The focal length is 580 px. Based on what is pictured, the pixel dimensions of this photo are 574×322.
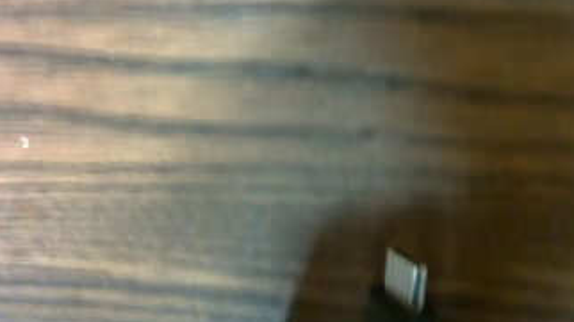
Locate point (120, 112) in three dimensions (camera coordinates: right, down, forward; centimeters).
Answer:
(-2.6, -0.8, 9.8)

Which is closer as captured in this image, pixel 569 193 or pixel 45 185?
pixel 569 193

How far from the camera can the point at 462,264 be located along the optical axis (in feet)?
0.287

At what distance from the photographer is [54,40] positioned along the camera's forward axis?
0.323 feet

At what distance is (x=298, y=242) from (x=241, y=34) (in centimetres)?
3.4

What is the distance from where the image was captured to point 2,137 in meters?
0.106

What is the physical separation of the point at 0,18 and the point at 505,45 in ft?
0.258

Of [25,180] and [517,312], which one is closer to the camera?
[517,312]

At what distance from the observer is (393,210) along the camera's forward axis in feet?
0.291

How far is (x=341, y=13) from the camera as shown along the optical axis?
84 millimetres

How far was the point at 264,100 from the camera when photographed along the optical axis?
0.297 ft

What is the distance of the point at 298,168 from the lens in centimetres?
9.2

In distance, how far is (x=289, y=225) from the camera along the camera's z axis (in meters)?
0.095

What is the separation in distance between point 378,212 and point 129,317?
1.99 inches

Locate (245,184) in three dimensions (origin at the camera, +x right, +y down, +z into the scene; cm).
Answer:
(-0.6, 0.4, 9.5)

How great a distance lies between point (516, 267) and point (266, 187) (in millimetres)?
41

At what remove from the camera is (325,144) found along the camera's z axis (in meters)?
0.089

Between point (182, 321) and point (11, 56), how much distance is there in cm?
5.2

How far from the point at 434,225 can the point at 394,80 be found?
0.075 ft

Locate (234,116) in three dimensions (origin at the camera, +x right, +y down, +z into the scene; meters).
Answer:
(-0.008, -0.007, 0.093)
